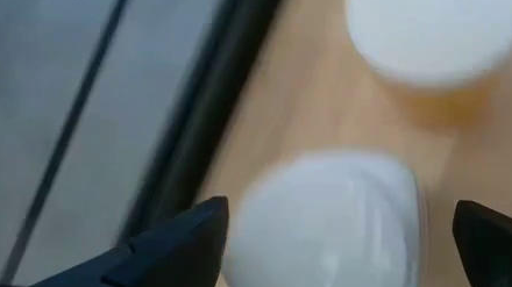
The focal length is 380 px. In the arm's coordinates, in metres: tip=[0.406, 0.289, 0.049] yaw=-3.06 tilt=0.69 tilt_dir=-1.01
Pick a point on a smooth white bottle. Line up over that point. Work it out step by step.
Smooth white bottle: at (322, 252)
Where the gripper would land: (343, 217)
Error right in the picture ≈ -0.002 m
Error up in the picture ≈ -0.010 m
Picture right, in the arm's axes = (cos(yaw), sin(yaw)) = (cos(-3.06), sin(-3.06)) = (-0.997, -0.082)
Picture up, in the arm's axes = (-sin(yaw), cos(yaw)) = (0.082, -0.997)
Move = error right * picture right + error up * picture up = -0.002 * (-0.997, -0.082) + (-0.010) * (0.082, -0.997) = (0.001, 0.010) m
New position = tip + move = (0.406, 0.289) + (0.001, 0.010) = (0.407, 0.299) m
Distance to move = sqrt(0.001^2 + 0.010^2) = 0.010 m
Lined up before moving (within 0.02 m)? 0.010 < 0.02, so yes
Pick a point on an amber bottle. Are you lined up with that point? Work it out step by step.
Amber bottle: at (442, 26)
Where the gripper would land: (343, 217)
Error right in the picture ≈ 0.032 m
Error up in the picture ≈ 0.046 m
Picture right, in the arm's axes = (cos(yaw), sin(yaw)) = (cos(-3.06), sin(-3.06)) = (-0.997, -0.082)
Picture up, in the arm's axes = (-sin(yaw), cos(yaw)) = (0.082, -0.997)
Move = error right * picture right + error up * picture up = 0.032 * (-0.997, -0.082) + 0.046 * (0.082, -0.997) = (-0.028, -0.048) m
New position = tip + move = (0.406, 0.289) + (-0.028, -0.048) = (0.378, 0.241) m
Distance to move = sqrt((-0.028)^2 + (-0.048)^2) = 0.056 m
Lined up (within 0.02 m)? 0.056 >= 0.02, so no
